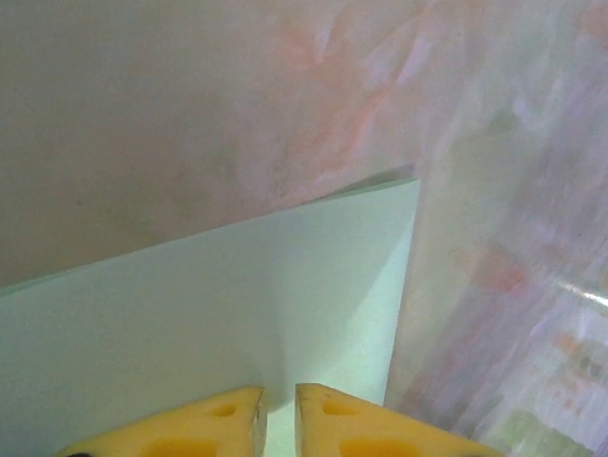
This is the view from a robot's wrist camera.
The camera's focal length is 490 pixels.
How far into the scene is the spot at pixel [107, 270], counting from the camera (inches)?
approx. 2.4 inches
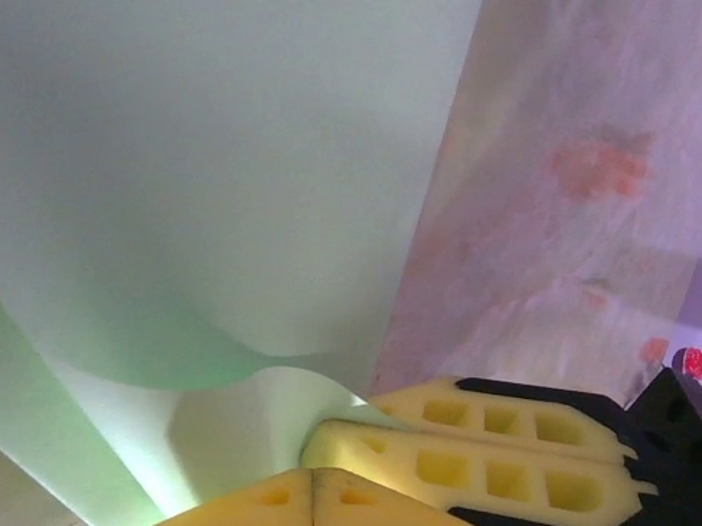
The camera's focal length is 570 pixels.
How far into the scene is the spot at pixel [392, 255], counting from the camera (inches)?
approx. 5.4 inches
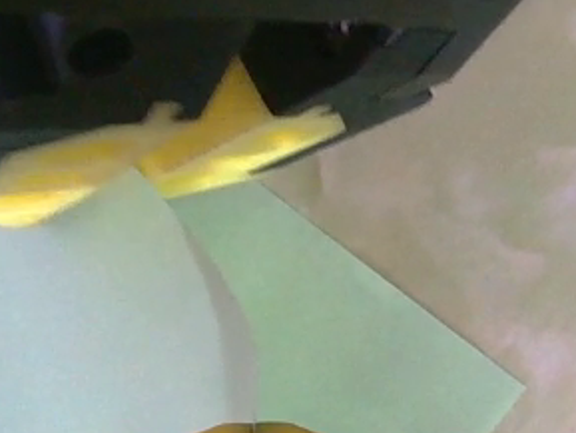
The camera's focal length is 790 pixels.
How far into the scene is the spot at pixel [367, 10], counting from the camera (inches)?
approx. 2.9 inches
